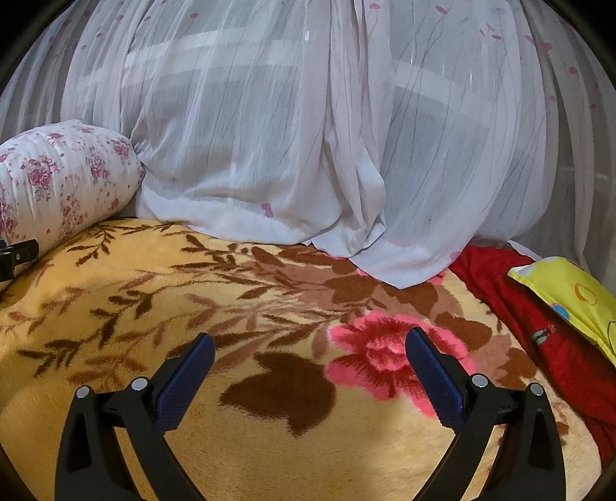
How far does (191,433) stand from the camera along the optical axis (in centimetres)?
13.4

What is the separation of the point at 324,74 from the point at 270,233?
0.34 metres

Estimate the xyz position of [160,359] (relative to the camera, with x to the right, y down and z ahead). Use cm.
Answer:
(-14.9, 9.2, 18.9)

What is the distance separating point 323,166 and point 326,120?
91 mm

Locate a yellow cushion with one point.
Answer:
(570,293)

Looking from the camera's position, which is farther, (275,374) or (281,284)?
(281,284)

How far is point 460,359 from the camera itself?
250mm

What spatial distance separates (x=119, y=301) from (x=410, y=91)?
0.64m

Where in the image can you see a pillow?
(58, 181)

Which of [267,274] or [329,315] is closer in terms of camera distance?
[329,315]

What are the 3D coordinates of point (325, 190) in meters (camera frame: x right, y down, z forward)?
(0.030, -0.152, 0.453)

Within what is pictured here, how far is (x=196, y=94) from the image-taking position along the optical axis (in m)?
0.38

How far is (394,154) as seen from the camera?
17.12 inches

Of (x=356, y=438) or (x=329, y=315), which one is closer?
(x=356, y=438)

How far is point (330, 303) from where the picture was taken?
1.102 ft

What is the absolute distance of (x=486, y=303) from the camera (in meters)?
0.38

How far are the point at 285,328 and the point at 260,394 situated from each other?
9.6 centimetres

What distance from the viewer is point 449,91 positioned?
1.134 feet

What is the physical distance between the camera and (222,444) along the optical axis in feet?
0.44
